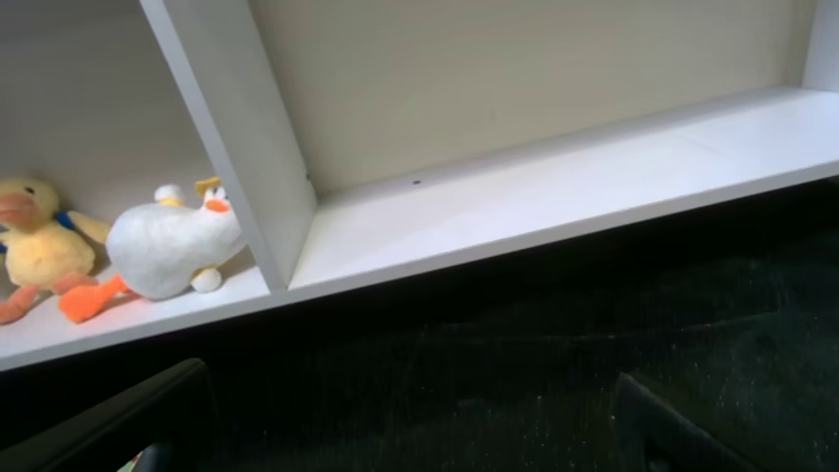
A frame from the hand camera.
The white divider seen at (205, 28): how far in front of the fingers, along the direction the hand points? I need it in centimeters.
around 23.5cm

Gripper-to-white divider seen at (205, 28) alignment offset, please. I need it in centimeters.
left: 14.3cm, then up: 6.4cm

